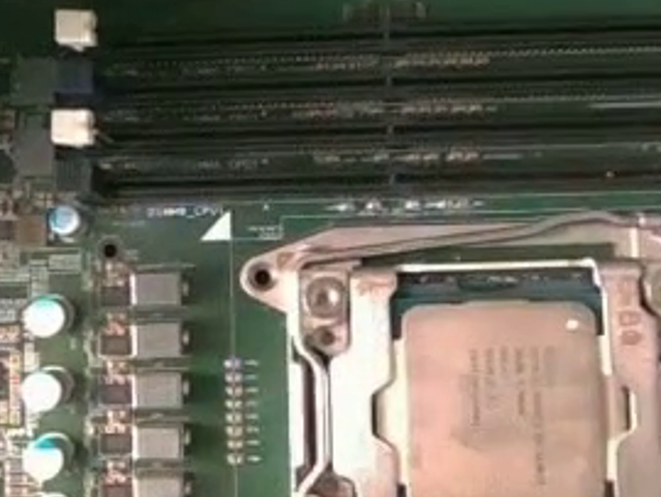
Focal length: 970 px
what depth is the spot at pixel column 135, row 192 at -> 7.9 inches
From where this photo was taken, how far away is the spot at pixel column 510, row 241? -> 8.0 inches
What is the distance between the camera and the spot at pixel column 498, row 466? -> 7.6 inches
What's the distance from my viewpoint to the spot at pixel column 334, row 299? -> 7.8 inches
